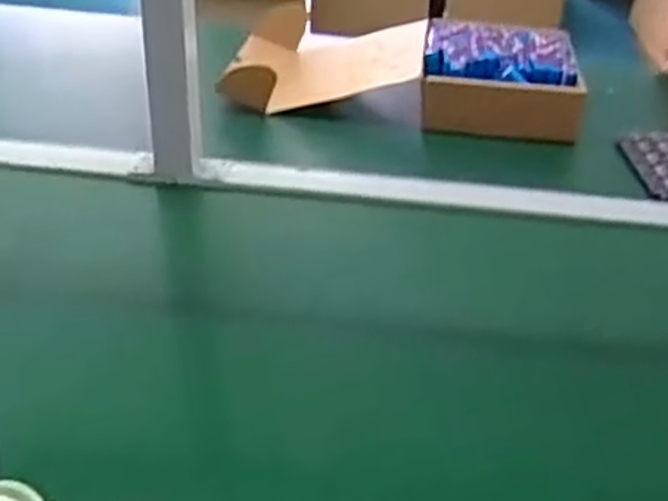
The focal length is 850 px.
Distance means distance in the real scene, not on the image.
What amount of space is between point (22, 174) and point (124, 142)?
28.9 centimetres

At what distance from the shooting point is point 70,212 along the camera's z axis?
0.862m

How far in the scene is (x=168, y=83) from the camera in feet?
2.723

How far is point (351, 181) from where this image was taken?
0.899m

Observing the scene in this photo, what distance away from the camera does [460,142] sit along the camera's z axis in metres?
1.000

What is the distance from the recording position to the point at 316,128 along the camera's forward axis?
3.348 ft

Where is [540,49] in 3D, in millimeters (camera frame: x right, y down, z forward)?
(261, -255, 1034)

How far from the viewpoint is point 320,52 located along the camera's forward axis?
114.6 cm

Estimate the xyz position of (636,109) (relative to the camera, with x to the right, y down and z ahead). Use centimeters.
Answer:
(38.7, -18.0, 104.0)

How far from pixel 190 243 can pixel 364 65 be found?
332mm

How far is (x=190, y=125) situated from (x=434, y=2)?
214.4cm

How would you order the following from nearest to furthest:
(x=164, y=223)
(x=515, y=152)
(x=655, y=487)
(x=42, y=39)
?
(x=655, y=487), (x=164, y=223), (x=515, y=152), (x=42, y=39)

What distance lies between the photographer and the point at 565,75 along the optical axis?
3.254 ft

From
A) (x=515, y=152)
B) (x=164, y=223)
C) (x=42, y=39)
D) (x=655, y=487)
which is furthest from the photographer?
(x=42, y=39)

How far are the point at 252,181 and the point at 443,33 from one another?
1.175 ft

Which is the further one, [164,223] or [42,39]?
[42,39]

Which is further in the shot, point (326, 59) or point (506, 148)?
point (326, 59)

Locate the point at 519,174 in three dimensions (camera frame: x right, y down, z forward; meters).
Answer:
(0.222, -0.091, 0.995)

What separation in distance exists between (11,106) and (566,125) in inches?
27.82

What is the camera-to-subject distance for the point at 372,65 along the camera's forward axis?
1.061 meters

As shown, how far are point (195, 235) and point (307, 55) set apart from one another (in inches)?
14.26

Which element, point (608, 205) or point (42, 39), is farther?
point (42, 39)

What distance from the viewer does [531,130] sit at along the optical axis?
0.972m
